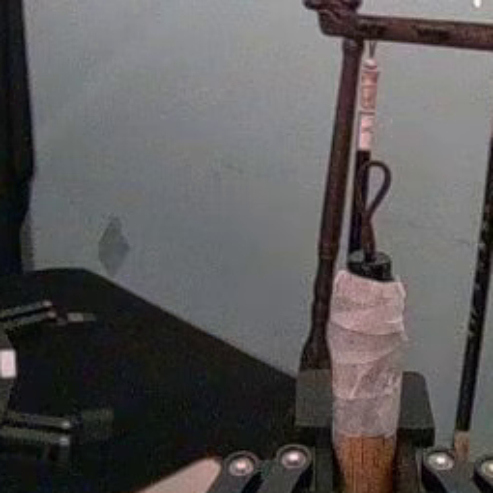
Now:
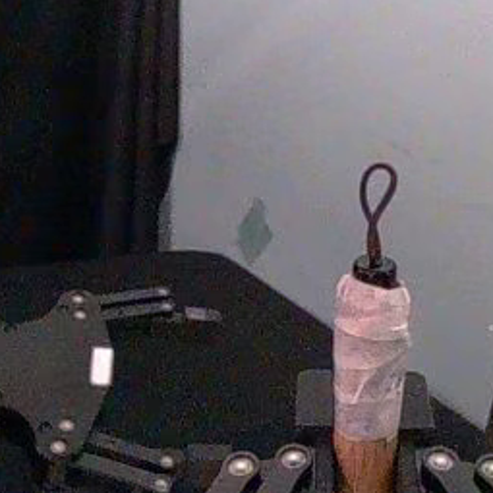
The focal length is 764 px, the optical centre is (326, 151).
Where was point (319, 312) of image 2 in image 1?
[176, 308]
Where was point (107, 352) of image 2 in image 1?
[10, 353]
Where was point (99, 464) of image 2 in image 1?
[15, 433]
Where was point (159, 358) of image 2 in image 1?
[39, 365]
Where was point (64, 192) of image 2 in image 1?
out of view
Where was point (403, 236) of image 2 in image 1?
[241, 239]
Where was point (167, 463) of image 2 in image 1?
[66, 425]
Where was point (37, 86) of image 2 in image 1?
out of view
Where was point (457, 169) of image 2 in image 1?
[279, 181]
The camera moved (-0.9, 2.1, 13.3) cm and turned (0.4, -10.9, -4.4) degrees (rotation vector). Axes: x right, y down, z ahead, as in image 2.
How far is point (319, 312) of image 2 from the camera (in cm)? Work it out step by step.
Match in image 1: (176, 308)
Lens distortion: small
Corrected for the turn = (176, 308) rotated by (-0.4, 10.9, 4.4) degrees = (311, 304)
Shift in x = 311 - 319 = -8 px, too small to triangulate
Depth ≈ 73.0 cm
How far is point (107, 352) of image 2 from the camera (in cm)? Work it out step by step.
Match in image 1: (10, 353)
Lens distortion: small
Corrected for the turn = (10, 353) rotated by (-0.4, 10.9, 4.4) degrees = (155, 329)
Shift in x = 155 - 107 = 48 px
Pixels from centre = 155 - 326 = -171 px
Depth = (focal length · move right - pixels from centre · move ahead) / shift = (764 · (-0.9) - (-171) · 13.3) / 48 = (-687.6 - (-2274.3)) / 48 = 1586.7 / 48 = 33.1 cm
